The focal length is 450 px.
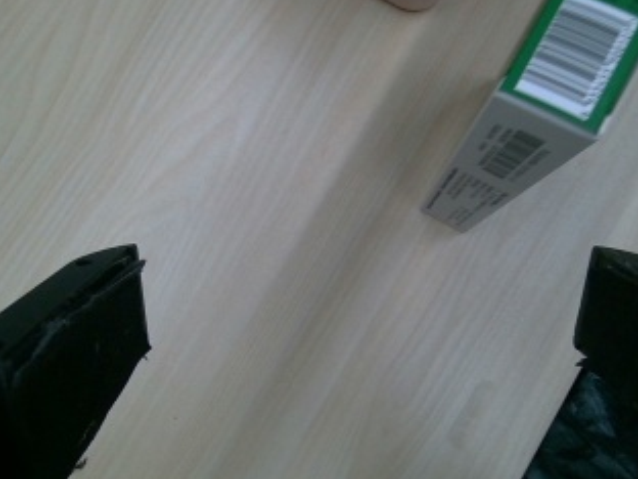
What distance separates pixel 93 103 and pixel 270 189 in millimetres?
127

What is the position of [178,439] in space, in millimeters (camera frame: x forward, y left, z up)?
(243, 77, -110)

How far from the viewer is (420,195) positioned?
0.828 feet

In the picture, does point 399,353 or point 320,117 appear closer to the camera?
point 399,353

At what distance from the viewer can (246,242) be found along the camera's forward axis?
0.255 metres

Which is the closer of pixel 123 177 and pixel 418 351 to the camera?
pixel 418 351

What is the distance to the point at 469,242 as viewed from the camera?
9.71 inches

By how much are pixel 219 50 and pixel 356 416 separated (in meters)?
0.230

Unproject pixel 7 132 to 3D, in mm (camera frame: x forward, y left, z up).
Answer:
(276, 196, 68)

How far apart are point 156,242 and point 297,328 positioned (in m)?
0.096

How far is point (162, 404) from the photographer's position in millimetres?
246

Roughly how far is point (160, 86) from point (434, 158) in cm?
17.2

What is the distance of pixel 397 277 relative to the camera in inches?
9.71

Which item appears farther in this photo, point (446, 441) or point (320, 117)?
point (320, 117)

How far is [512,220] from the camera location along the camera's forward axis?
0.247m

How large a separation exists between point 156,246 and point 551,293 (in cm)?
22.3

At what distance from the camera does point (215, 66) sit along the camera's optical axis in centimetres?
27.2

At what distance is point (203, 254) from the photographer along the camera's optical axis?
0.840ft

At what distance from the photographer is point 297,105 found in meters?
0.265

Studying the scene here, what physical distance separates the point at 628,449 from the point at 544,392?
7.4 centimetres

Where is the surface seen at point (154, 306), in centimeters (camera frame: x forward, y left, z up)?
(25.4, 9.4, -3.8)
